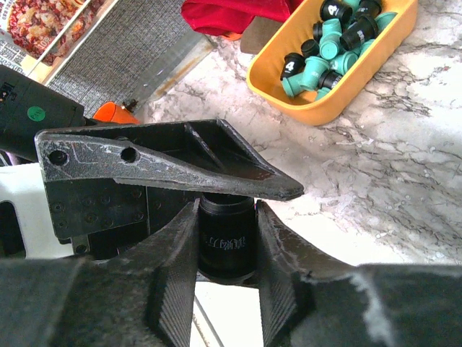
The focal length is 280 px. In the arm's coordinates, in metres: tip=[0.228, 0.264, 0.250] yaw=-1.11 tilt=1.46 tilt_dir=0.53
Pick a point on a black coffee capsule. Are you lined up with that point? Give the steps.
Black coffee capsule: at (294, 61)
Spot straight below the gripper: (221, 209)
Gap right in the picture ≈ 0.013 m
Gap up in the picture ≈ 0.326 m
Picture right, in the arm's axes = (cos(yaw), sin(yaw)) = (cos(-1.11), sin(-1.11)) = (0.445, -0.896)
Picture up, in the arm's axes = (-sin(yaw), cos(yaw)) = (0.896, 0.445)
Move = gap right × picture right + gap up × picture up = 0.013 × (0.445, -0.896) + 0.326 × (0.896, 0.445) = (0.298, 0.133) m
New position = tip + move = (0.228, 0.264) + (0.298, 0.133) = (0.526, 0.397) m
Length of the move = √(0.298² + 0.133²) = 0.326 m
Lined up (within 0.02 m)? 0.326 ≥ 0.02, so no
